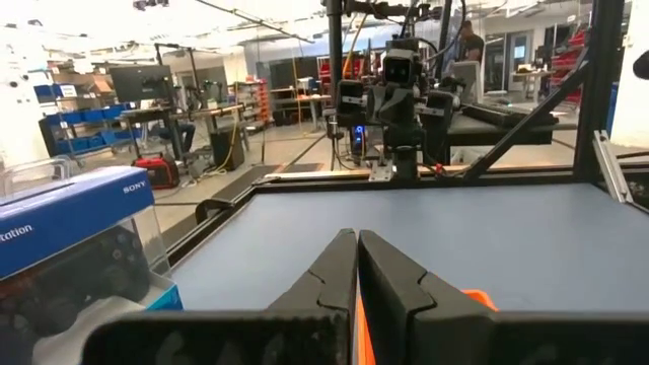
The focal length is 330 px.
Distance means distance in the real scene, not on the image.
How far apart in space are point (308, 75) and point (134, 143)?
2.213 meters

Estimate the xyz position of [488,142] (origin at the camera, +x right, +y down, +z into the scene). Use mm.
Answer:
(408, -111, 828)

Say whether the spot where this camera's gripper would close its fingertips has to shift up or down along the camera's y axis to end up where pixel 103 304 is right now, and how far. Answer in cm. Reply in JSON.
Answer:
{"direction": "down", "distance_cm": 8.7}

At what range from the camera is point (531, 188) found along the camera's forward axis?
589mm

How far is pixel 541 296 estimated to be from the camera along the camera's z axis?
334 mm

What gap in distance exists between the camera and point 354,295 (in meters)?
0.065

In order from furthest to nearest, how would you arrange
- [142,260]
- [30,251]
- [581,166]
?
[581,166], [142,260], [30,251]

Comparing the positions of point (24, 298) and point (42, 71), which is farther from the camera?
point (42, 71)

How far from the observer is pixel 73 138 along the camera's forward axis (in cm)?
346.5

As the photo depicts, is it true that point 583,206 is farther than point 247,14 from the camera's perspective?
No

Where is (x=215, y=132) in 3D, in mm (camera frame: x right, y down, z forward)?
(-1205, -580, 3534)

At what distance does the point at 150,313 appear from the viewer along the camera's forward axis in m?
0.034

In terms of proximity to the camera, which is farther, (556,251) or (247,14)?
(247,14)

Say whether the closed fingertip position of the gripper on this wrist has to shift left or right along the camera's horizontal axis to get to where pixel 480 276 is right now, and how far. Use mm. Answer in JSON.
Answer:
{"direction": "right", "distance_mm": 165}

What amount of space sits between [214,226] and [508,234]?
1.502 ft

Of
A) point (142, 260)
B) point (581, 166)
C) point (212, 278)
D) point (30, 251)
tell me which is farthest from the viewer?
point (581, 166)

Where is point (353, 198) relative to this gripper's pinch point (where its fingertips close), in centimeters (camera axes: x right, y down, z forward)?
(3.9, 0.4, 51.7)

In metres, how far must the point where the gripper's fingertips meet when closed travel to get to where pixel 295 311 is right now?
0.076

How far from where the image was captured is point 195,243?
0.515 m

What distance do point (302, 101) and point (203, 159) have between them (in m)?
1.513

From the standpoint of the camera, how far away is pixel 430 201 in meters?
0.581

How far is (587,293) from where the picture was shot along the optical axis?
13.03 inches

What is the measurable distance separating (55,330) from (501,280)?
1.381 feet

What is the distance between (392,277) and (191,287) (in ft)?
1.321

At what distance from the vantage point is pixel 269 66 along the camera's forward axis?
13.973ft

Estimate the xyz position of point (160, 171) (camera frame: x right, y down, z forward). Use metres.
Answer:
(-1.643, -0.141, 3.224)

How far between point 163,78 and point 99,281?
3.661m
